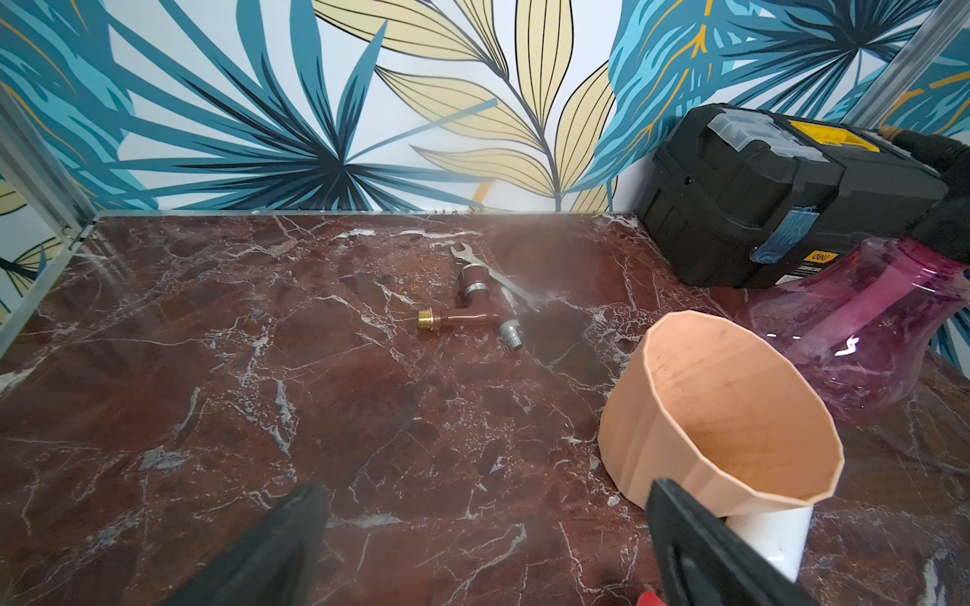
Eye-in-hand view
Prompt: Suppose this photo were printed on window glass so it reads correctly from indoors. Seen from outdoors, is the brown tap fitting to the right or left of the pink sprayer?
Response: right

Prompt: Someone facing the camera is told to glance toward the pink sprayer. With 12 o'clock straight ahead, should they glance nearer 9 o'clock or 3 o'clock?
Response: 9 o'clock

